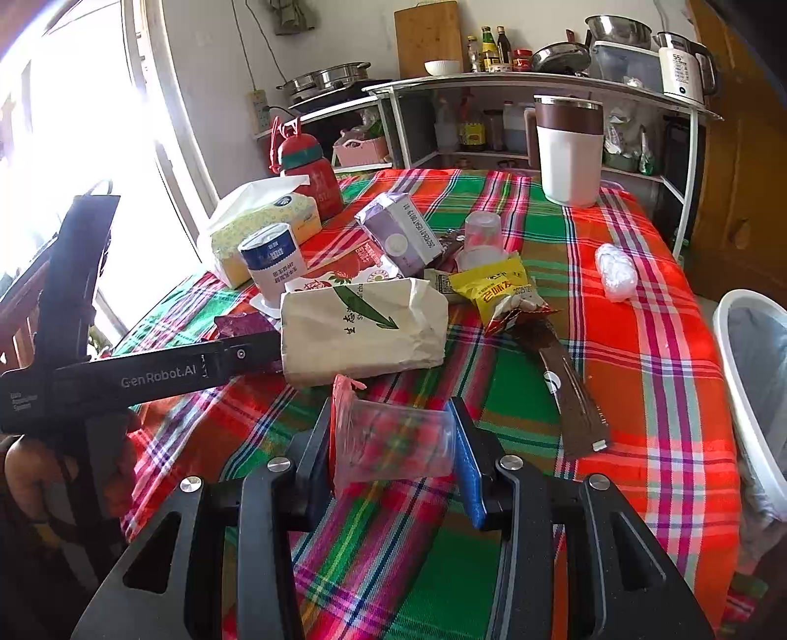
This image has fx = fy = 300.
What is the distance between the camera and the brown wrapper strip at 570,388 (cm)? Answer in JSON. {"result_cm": 12.8}
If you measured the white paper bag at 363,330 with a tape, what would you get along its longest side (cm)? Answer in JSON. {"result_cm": 9.1}
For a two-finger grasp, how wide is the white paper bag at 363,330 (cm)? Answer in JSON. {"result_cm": 5.0}
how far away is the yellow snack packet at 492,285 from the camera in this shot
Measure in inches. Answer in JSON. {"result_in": 6.7}
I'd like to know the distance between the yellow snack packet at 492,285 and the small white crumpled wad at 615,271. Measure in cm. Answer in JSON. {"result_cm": 9.3}
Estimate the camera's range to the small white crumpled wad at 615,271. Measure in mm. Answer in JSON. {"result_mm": 161}
